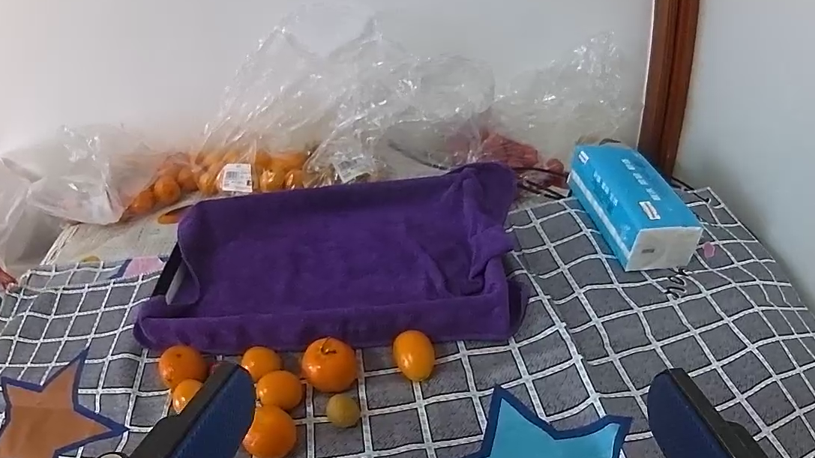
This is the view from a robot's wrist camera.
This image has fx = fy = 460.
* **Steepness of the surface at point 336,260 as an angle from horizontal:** 2 degrees
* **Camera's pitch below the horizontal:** 37 degrees
